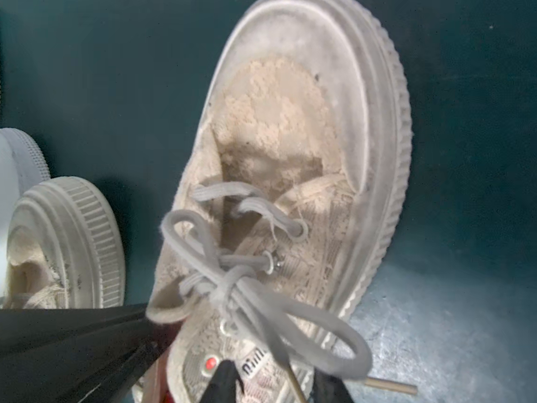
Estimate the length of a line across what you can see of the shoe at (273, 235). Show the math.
True span ≈ 9.4 cm
Edges: (167, 215), (382, 257)
Span in the image = √((382 − 167)² + (257 − 215)²) = 219 px
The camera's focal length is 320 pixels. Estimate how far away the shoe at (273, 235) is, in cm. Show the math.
Depth = focal length × true span / span in the image = 320 × 9.4 / 219 = 13.7 cm
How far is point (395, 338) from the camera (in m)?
0.158
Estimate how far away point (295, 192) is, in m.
0.134
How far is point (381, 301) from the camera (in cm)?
16.0
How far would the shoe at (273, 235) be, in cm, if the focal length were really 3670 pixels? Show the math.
Depth = focal length × true span / span in the image = 3670 × 9.4 / 219 = 157.5 cm
